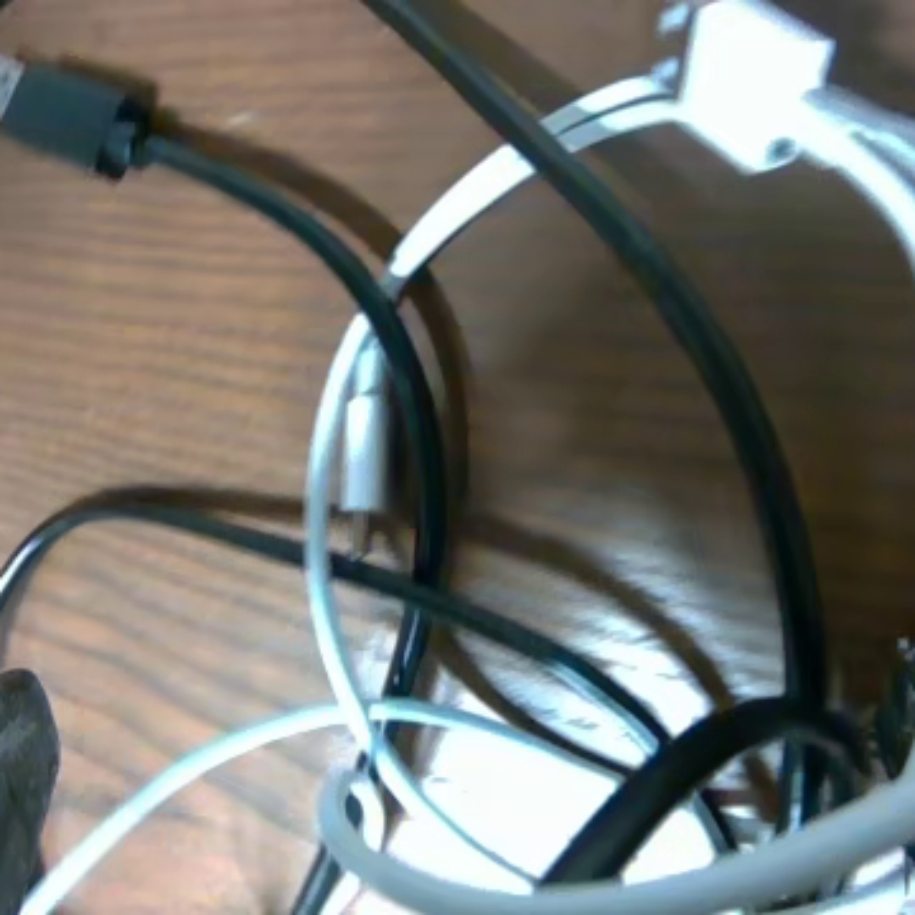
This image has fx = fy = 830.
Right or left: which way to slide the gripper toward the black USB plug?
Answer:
From what I can see, left.
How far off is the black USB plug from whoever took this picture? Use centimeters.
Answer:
About 14.1 centimetres from the camera.
